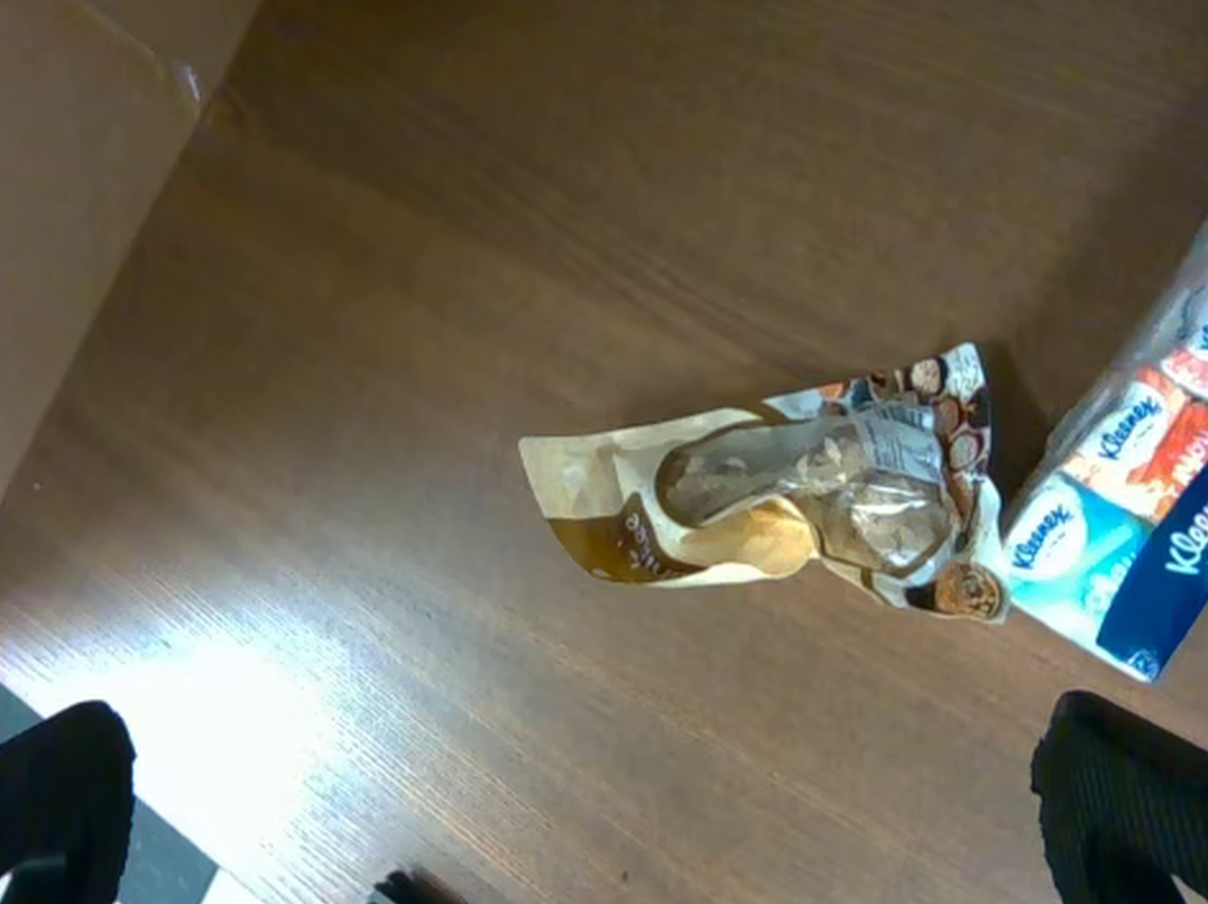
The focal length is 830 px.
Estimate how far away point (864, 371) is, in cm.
41.0
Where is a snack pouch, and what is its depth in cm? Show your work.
Location: (828, 476)
Opposite edges: (584, 566), (989, 480)
Size in pixels = sqrt((989 - 584)^2 + (566 - 480)^2) = 414 px
Actual size ≈ 17.9 cm
Depth = focal length * actual size / size in pixels = 830 * 17.9 / 414 = 35.9 cm
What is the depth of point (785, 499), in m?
0.36
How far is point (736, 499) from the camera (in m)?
0.37
